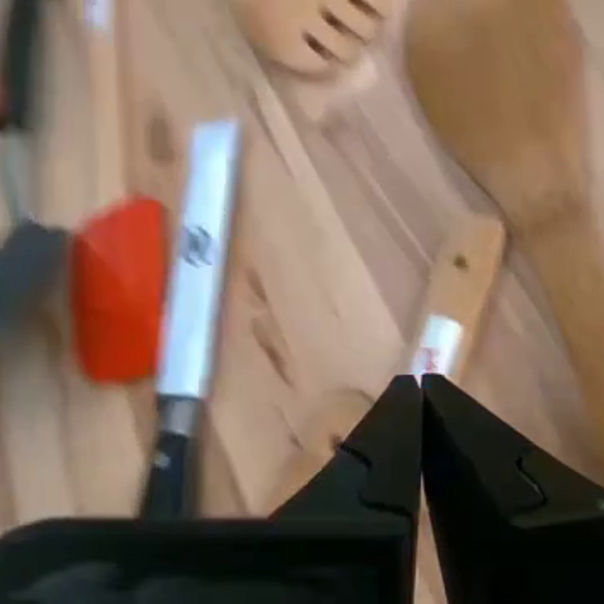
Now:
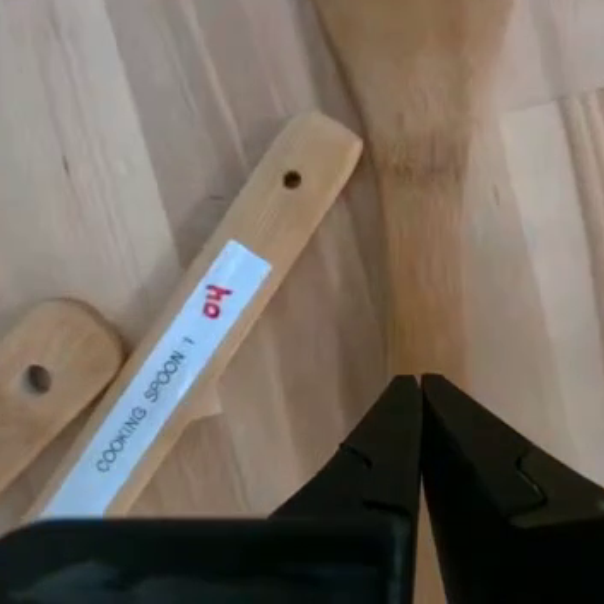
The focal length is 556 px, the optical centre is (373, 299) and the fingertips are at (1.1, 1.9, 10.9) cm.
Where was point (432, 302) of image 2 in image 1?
[591, 318]
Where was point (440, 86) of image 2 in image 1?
[543, 162]
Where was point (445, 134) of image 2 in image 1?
[557, 191]
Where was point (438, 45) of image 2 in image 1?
[535, 136]
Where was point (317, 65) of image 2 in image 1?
[461, 185]
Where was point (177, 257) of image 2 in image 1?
[403, 340]
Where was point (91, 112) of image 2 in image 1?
[341, 273]
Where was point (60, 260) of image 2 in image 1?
[339, 368]
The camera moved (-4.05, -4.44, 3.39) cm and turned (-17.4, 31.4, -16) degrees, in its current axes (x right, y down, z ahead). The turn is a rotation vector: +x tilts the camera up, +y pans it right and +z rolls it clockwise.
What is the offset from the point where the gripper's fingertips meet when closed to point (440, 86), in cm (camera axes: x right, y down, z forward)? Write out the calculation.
Same point in image 1: (543, 162)
Lens distortion: small
With the camera's turn undone = (543, 162) rotated by (17.4, -31.4, 16) degrees = (294, -16)
Shift in x = 294 - 440 = -146 px
Pixels from centre = 294 - 373 = -79 px
Depth = (focal length * move right - pixels from centre * move ahead) / shift = (556 * (-4.05) - (-79) * 3.39) / (-146) = (-2251.8 - (-267.81)) / (-146) = -1983.99 / (-146) = 13.6 cm
Right of the camera = (x - centre x) * depth / focal length = (440 - 373) * 13.6 / 556 = 1.6 cm
Down from the camera = (y - centre y) * depth / focal length = (86 - 299) * 13.6 / 556 = -5.2 cm
From the fingertips = (right, down, depth) - fingertips = (1.6, -5.2, 13.6) - (1.1, 1.9, 10.9) = (0.5, -7.1, 2.7) cm
Would closing now pinch that exact spot? no
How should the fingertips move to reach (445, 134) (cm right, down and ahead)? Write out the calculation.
Same point in image 1: (557, 191)
Lens distortion: small
With the camera's turn undone = (557, 191) rotated by (17.4, -31.4, 16) degrees = (298, 22)
Shift in x = 298 - 445 = -147 px
Pixels from centre = 298 - 373 = -75 px
Depth = (focal length * move right - pixels from centre * move ahead) / shift = (556 * (-4.05) - (-75) * 3.39) / (-147) = (-2251.8 - (-254.25)) / (-147) = -1997.55 / (-147) = 13.6 cm
Right of the camera = (x - centre x) * depth / focal length = (445 - 373) * 13.6 / 556 = 1.8 cm
Down from the camera = (y - centre y) * depth / focal length = (134 - 299) * 13.6 / 556 = -4.0 cm
From the fingertips = (right, down, depth) - fingertips = (1.8, -4.0, 13.6) - (1.1, 1.9, 10.9) = (0.7, -5.9, 2.7) cm
Would closing now pinch that exact spot? no
